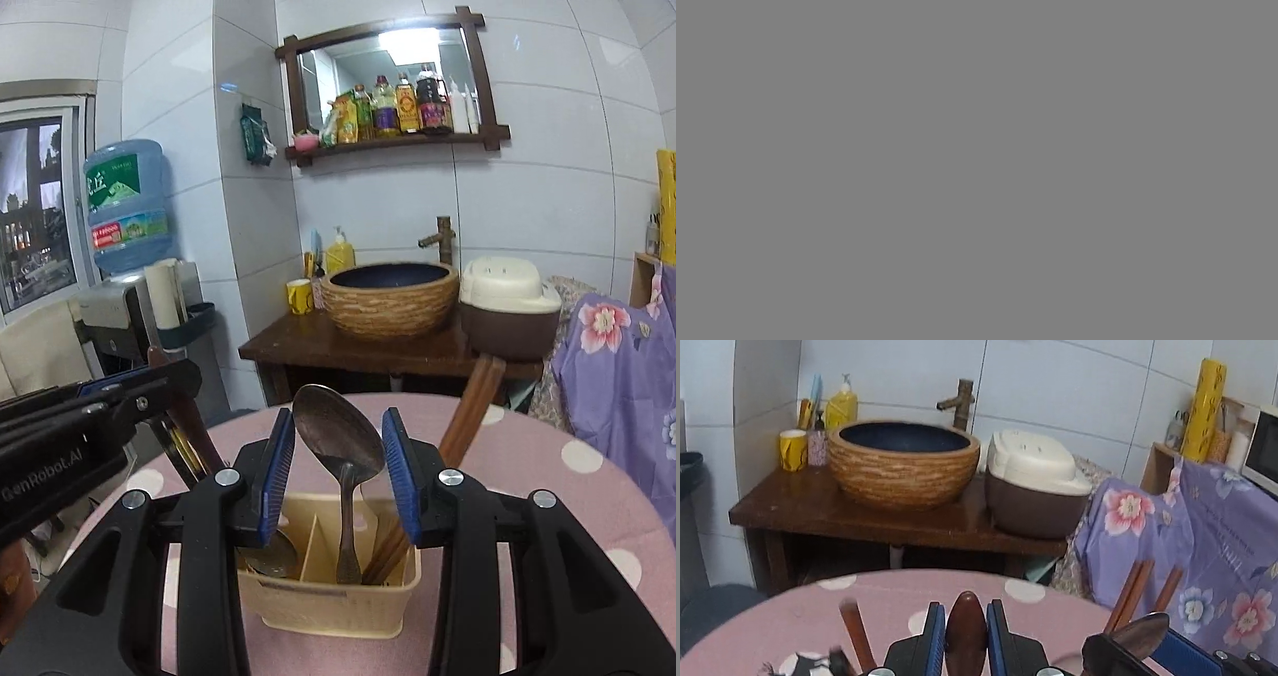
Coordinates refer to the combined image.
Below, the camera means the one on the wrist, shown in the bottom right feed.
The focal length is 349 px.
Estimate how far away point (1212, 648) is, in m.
0.688
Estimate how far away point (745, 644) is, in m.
0.366
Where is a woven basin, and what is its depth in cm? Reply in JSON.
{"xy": [903, 466], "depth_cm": 69.1}
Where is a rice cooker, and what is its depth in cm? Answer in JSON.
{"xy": [1034, 483], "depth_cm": 67.1}
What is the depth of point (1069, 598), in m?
0.574
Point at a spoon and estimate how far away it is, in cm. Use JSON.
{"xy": [965, 652], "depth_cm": 11.4}
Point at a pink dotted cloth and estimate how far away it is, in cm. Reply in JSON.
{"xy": [739, 652], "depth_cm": 35.2}
